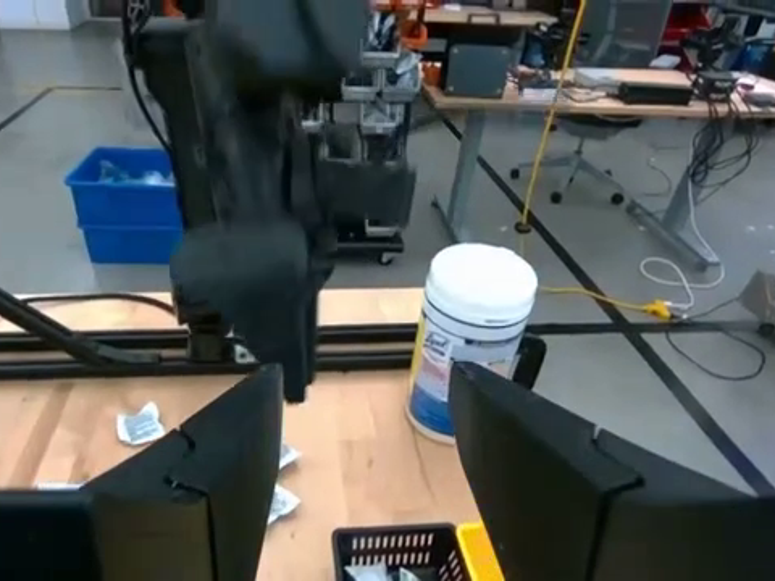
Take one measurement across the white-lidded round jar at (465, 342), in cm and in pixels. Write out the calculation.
Physical size: about 9.7 cm
Edges: (423, 334), (516, 352)
Size in pixels = sqrt((516 - 423)^2 + (352 - 334)^2) = 95 px
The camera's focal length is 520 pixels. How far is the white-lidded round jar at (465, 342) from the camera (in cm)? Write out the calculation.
Depth = focal length * physical size / size in pixels = 520 * 9.7 / 95 = 53.1 cm
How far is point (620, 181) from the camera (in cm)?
353.1
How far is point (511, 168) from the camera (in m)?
3.680
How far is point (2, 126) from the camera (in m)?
3.722
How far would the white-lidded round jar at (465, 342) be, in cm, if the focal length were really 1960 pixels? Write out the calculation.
Depth = focal length * physical size / size in pixels = 1960 * 9.7 / 95 = 200.1 cm
